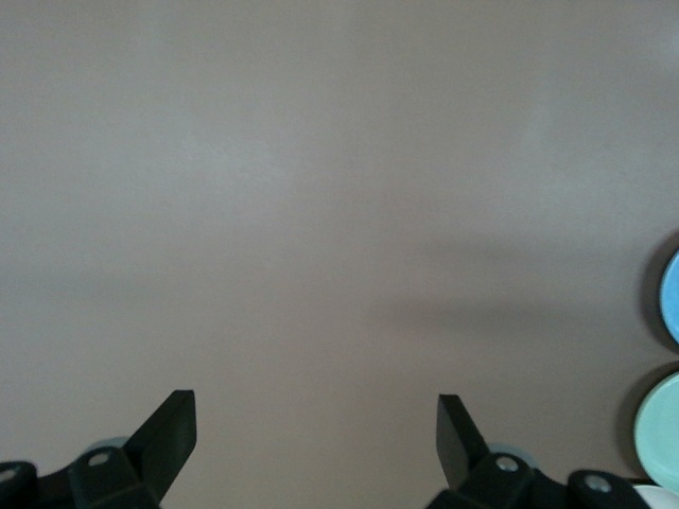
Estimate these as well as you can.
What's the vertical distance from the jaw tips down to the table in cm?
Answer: About 40.6 cm.
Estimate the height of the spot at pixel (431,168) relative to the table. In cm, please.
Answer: About 0.0 cm.
